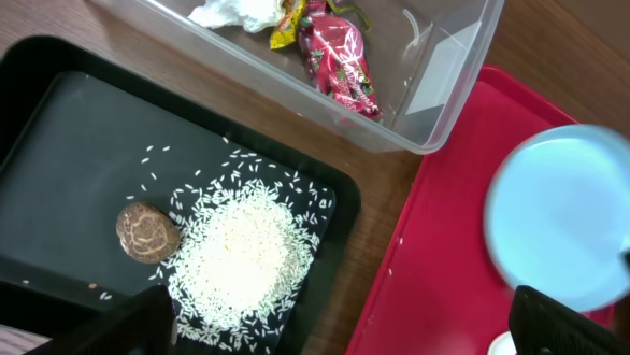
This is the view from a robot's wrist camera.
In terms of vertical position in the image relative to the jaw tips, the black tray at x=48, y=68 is further up.
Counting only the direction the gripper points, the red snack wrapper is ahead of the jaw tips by 25.0 cm.
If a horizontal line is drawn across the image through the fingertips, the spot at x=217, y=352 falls below it.
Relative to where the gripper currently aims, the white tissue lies 8.6 cm to the left and 7.6 cm up.
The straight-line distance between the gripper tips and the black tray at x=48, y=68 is 30.0 cm.
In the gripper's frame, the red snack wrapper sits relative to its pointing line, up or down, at 5.0 cm up.
